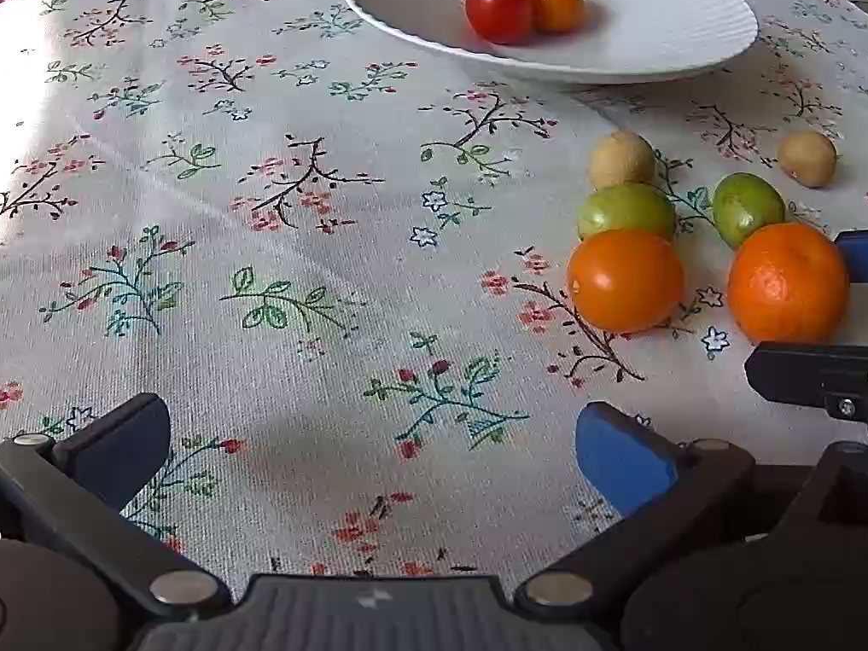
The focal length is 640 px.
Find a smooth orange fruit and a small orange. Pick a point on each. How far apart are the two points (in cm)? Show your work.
Smooth orange fruit: at (627, 276), depth ~ 16.9 cm
Small orange: at (788, 279), depth ~ 15.3 cm
Difference in the image plane ~ 4.6 cm
Depth difference = 16.9 - 15.3 = 1.6 cm
Distance = sqrt(difference in the image plane**2 + depth difference**2) = sqrt(4.6**2 + 1.6**2) = 4.9 cm
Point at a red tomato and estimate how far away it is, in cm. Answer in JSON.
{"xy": [499, 2], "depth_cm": 28.8}
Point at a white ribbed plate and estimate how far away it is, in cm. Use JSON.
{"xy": [660, 21], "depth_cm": 29.8}
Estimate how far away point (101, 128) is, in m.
0.268
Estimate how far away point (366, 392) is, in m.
0.170
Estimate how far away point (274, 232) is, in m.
0.214
